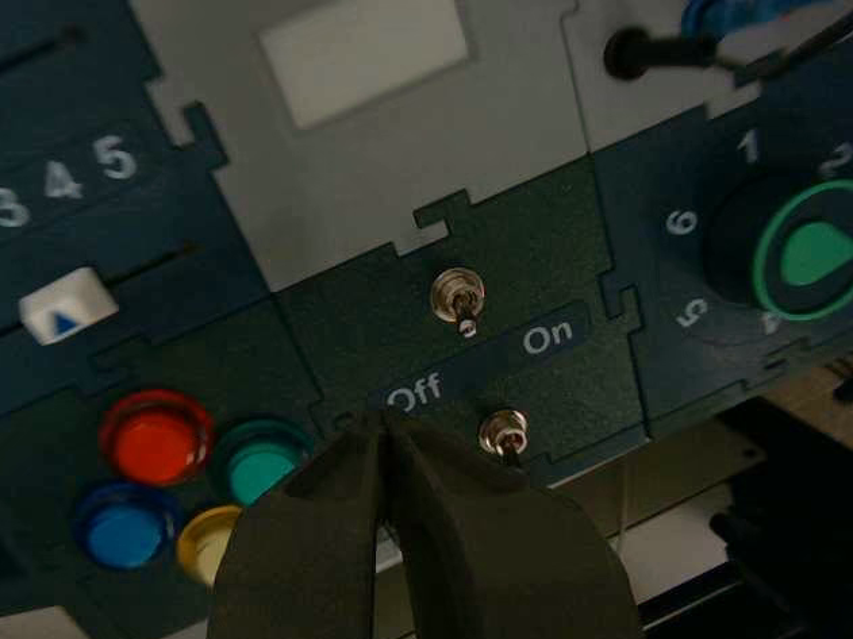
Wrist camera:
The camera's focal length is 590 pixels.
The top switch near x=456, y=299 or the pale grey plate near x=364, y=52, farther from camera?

top switch

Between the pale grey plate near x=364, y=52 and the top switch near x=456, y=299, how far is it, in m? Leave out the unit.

0.071

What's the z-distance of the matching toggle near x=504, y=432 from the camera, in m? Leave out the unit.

0.190

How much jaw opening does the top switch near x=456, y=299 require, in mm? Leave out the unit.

15

